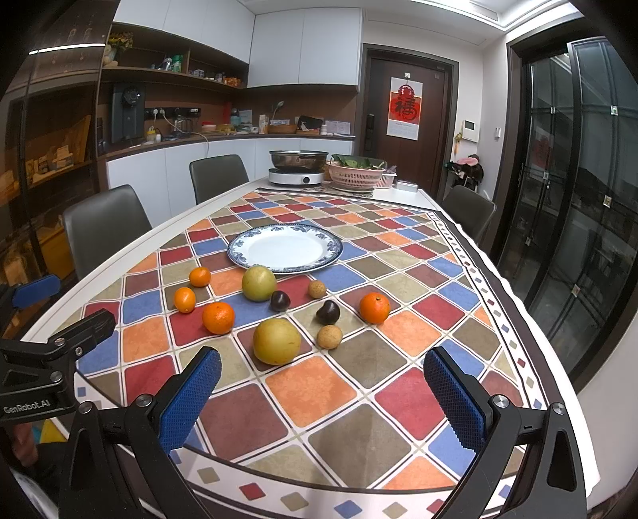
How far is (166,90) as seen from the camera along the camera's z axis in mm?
1137

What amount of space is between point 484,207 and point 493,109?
1.714 meters

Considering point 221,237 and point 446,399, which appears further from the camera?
point 221,237

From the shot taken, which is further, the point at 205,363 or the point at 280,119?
the point at 280,119

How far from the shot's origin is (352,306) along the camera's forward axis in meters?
0.338

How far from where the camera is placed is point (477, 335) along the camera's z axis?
29.3cm

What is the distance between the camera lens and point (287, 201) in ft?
2.579

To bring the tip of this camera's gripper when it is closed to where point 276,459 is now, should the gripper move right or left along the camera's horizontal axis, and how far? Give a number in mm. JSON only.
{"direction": "left", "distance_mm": 39}

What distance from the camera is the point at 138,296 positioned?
0.311 meters

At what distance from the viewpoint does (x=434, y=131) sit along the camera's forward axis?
203.5 cm

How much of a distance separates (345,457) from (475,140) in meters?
2.677

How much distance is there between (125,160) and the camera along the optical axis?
0.755m

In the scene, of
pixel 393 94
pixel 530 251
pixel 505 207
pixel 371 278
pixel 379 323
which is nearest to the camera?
pixel 379 323

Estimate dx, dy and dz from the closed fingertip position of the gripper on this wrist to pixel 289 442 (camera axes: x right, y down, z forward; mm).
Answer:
(-29, 103, 42)

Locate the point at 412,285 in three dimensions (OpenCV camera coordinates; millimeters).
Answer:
(151, 17, 396)

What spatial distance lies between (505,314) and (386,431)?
0.309 metres

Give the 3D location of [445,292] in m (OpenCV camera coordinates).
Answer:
(0.208, 0.030, 0.381)

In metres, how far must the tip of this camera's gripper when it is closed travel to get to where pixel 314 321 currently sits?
0.179

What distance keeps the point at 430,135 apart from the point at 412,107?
1.134 feet

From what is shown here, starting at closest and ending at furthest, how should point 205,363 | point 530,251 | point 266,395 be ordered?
point 205,363 → point 266,395 → point 530,251

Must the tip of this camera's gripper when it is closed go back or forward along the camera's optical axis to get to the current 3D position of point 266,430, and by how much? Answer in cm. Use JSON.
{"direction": "forward", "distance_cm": 4.9}

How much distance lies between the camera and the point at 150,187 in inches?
37.87

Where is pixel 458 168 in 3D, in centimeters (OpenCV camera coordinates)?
(124.2, -97.4, 185.3)

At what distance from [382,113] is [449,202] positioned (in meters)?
1.739

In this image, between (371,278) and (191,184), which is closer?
(371,278)

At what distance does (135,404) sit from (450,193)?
1171 mm

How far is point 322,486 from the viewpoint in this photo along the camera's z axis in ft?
0.453
